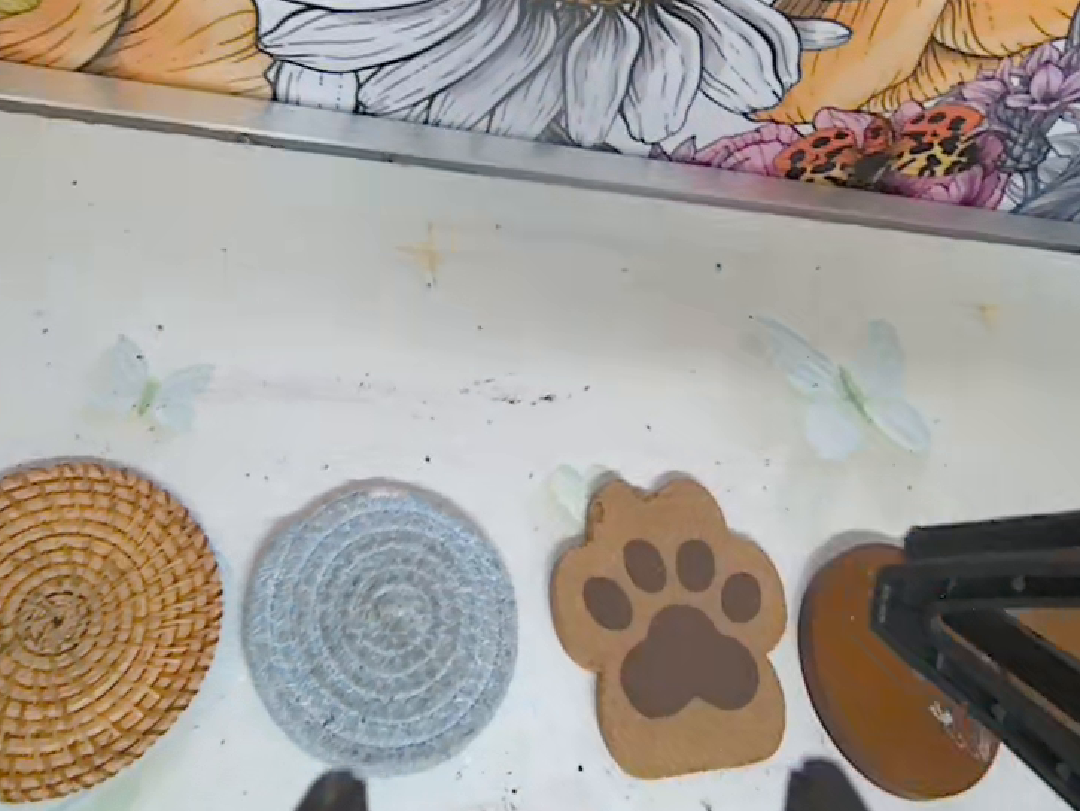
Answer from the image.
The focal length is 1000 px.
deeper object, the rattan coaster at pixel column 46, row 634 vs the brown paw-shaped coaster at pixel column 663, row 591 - The brown paw-shaped coaster.
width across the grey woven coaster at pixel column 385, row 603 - 4.1in.
